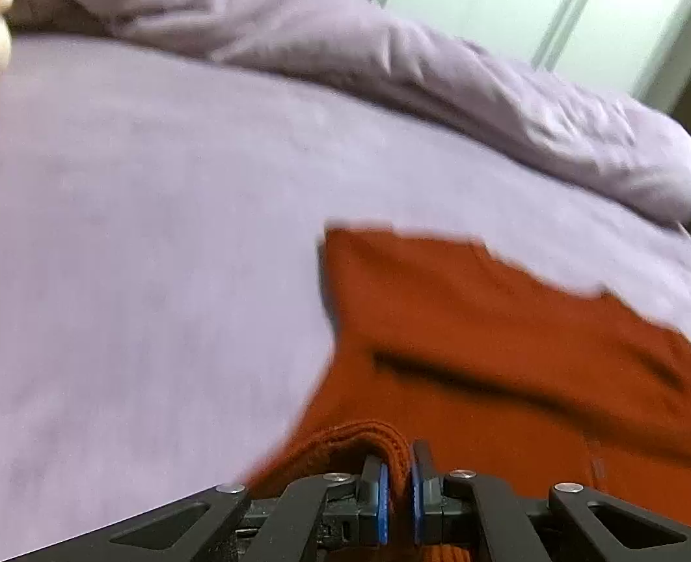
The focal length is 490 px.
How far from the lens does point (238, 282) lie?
0.378 m

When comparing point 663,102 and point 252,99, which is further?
point 663,102

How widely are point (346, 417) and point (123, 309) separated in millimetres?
173

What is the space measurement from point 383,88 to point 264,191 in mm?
480

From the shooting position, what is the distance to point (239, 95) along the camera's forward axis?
2.348ft

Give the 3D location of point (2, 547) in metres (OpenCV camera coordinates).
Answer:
(-0.177, 0.123, 0.170)

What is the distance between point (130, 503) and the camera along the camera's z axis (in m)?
0.217

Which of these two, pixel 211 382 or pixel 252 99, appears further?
pixel 252 99

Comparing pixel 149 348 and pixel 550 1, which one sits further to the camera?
pixel 550 1

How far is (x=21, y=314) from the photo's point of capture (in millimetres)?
285

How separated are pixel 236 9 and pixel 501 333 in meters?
0.781

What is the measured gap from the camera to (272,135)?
0.625 metres

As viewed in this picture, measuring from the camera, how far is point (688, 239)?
3.028 ft

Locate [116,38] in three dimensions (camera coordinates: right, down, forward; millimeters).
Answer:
(-472, -501, 826)

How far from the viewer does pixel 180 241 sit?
39.7cm

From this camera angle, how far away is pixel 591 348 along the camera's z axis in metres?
0.435

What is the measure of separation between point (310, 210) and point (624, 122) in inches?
33.04

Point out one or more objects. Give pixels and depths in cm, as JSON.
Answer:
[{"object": "rust-red knitted cardigan", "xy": [522, 361], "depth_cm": 38.6}, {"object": "purple bed cover", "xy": [99, 296], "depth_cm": 32.1}, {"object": "rolled purple duvet", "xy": [392, 68], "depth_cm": 83.3}]
